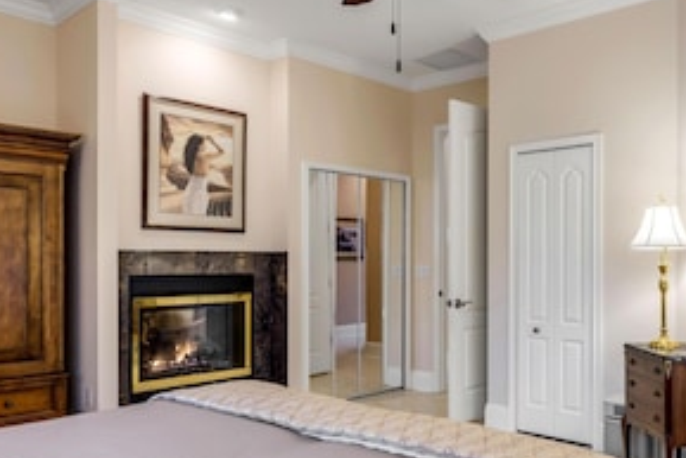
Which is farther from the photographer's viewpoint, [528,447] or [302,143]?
[302,143]

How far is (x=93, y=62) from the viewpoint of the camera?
4226 millimetres

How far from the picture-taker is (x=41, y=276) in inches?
156

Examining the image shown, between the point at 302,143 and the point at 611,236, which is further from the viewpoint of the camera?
the point at 302,143

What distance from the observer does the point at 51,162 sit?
4.06m

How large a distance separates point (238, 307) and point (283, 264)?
46 centimetres

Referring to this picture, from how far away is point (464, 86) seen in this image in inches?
221

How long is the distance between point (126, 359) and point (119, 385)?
0.16 m

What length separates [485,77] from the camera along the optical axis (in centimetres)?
543

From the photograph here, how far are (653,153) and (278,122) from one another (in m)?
2.76

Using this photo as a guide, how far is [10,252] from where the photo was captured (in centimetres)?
388

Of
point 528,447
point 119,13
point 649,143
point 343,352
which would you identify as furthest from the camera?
point 343,352

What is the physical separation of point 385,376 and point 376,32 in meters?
3.02

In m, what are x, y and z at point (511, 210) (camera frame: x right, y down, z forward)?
(1.19, -0.13, 4.34)

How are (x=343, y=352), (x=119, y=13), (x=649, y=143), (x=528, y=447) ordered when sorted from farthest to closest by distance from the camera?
(x=343, y=352) > (x=119, y=13) > (x=649, y=143) > (x=528, y=447)

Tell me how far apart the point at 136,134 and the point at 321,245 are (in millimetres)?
1686

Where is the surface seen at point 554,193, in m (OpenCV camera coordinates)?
(1.43, -0.23, 4.13)

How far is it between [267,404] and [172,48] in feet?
10.3

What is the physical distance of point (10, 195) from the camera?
391 centimetres

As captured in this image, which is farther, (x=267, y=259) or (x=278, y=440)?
(x=267, y=259)

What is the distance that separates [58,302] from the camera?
4.01m

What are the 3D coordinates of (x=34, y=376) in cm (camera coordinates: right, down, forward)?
(-175, 87, 389)

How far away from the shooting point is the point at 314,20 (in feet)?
15.2
